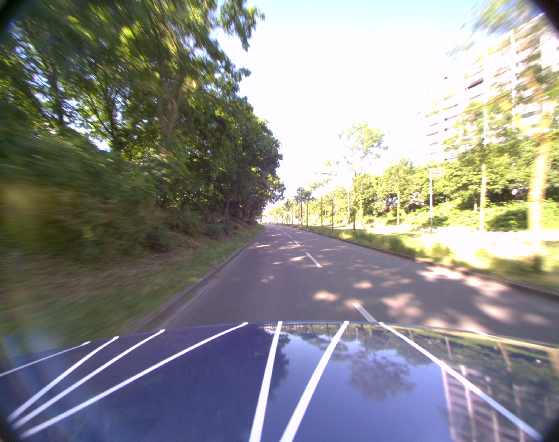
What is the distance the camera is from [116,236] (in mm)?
4628

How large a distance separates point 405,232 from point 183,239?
21.5 m

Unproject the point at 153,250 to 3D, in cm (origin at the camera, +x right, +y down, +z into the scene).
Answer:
(-424, 89, 655)

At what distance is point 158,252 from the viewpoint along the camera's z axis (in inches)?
259

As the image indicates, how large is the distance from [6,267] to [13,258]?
0.31 metres

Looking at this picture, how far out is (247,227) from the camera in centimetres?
2727

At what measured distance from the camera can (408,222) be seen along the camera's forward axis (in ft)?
117

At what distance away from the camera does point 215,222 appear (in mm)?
14756

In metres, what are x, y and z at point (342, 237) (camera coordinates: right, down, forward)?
(4.72, 1.06, 14.92)

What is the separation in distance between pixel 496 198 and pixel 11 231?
42444mm

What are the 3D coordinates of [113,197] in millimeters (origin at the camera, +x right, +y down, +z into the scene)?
(-3745, -571, 4403)

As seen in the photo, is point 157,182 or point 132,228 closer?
point 132,228

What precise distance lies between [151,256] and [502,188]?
111ft

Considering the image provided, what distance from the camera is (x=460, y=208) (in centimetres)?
2933

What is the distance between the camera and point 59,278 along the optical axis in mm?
3811

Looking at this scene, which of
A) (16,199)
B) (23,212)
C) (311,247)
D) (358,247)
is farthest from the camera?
(311,247)

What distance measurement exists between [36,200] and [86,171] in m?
0.97

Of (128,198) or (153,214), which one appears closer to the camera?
(128,198)

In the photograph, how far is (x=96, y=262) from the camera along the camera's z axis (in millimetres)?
4269

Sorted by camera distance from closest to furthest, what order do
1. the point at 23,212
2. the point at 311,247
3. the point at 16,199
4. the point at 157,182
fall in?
the point at 16,199, the point at 23,212, the point at 157,182, the point at 311,247

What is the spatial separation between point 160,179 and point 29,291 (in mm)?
4012

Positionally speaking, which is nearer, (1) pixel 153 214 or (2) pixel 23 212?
(2) pixel 23 212

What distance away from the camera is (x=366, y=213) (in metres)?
58.4
